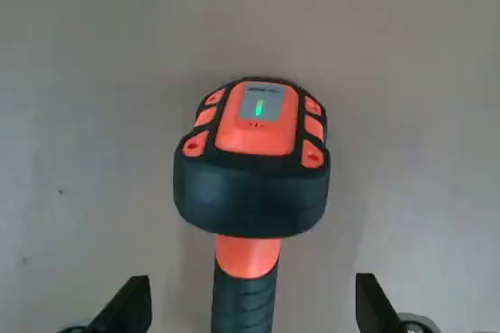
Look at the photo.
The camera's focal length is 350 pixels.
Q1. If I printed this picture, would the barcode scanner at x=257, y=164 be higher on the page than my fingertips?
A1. Yes.

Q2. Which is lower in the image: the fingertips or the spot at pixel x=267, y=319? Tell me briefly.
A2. The spot at pixel x=267, y=319 is lower in the image.

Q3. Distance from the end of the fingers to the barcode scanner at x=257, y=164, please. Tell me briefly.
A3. Right now, the barcode scanner at x=257, y=164 is 5.4 centimeters from the gripper tips.

